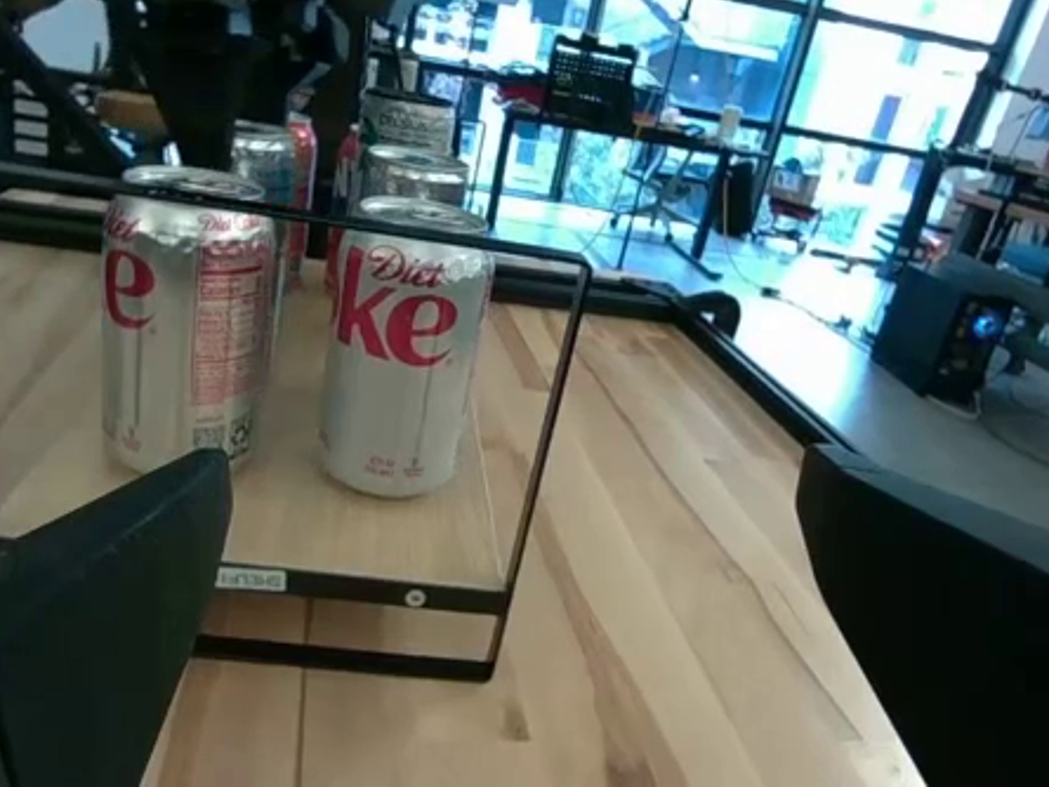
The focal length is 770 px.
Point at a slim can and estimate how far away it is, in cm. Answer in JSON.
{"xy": [416, 283], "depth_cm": 30.0}
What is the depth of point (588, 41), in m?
3.64
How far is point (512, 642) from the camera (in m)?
0.34
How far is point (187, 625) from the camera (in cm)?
9.4
